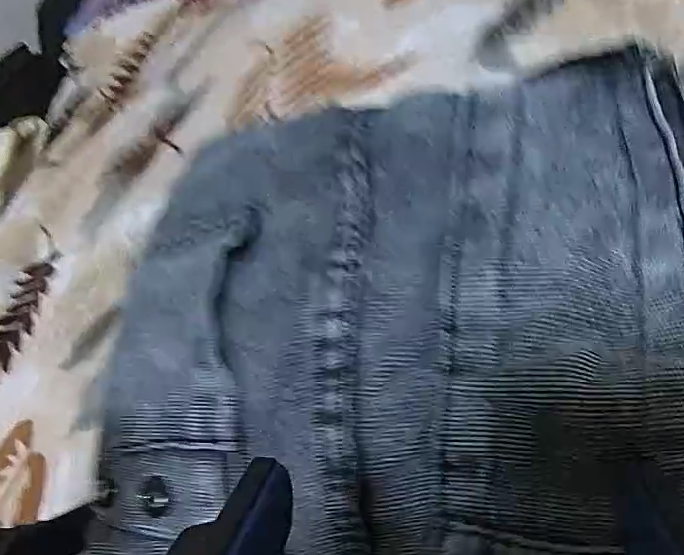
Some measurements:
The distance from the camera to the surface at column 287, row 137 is 8.9 in.
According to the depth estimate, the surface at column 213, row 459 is 7.1 in from the camera.
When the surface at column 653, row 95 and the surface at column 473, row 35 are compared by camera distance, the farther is the surface at column 473, row 35.
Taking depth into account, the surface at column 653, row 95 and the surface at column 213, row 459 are 6.8 in apart.
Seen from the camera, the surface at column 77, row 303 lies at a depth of 16.5 in.
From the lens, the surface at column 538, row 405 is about 5.4 in away.
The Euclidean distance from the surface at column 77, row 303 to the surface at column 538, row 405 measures 14.6 in.
